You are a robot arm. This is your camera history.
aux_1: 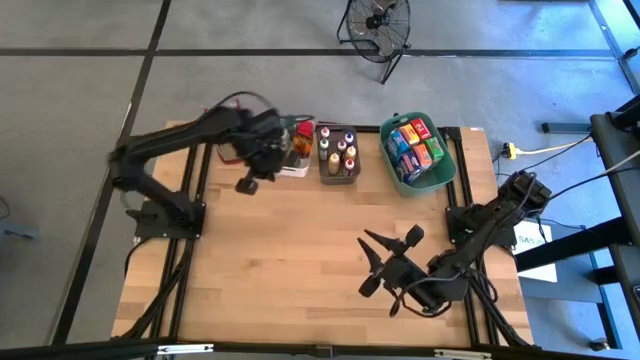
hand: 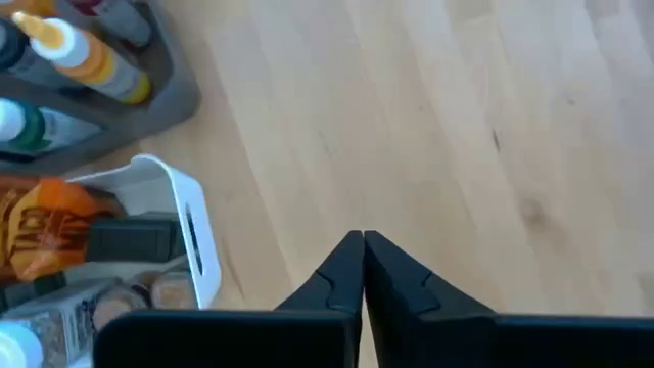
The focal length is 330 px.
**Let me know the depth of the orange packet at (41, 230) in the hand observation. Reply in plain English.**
The depth of the orange packet at (41, 230) in the hand observation is 0.232 m.

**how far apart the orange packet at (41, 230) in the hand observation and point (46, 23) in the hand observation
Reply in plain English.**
The distance from the orange packet at (41, 230) in the hand observation to point (46, 23) in the hand observation is 0.139 m.

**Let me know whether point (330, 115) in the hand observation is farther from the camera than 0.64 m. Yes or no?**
no

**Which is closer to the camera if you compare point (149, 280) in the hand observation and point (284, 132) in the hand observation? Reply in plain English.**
Between point (149, 280) in the hand observation and point (284, 132) in the hand observation, the one more in the foreground is point (149, 280) in the hand observation.

